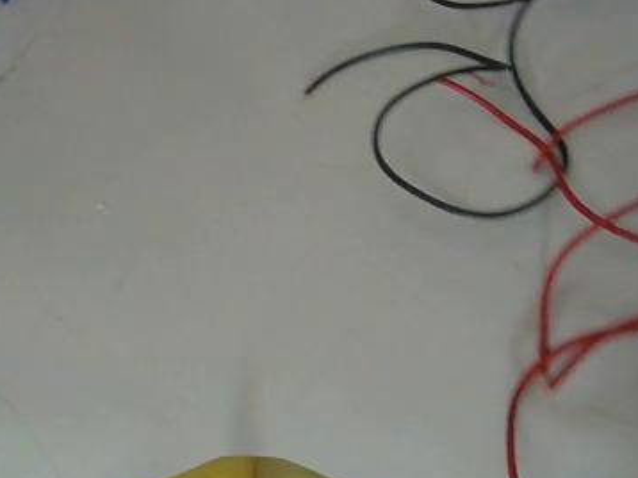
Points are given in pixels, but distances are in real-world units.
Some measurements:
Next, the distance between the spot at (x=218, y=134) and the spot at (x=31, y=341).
152 mm

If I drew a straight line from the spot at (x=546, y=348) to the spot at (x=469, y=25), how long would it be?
178 mm

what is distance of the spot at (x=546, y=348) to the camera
284 mm

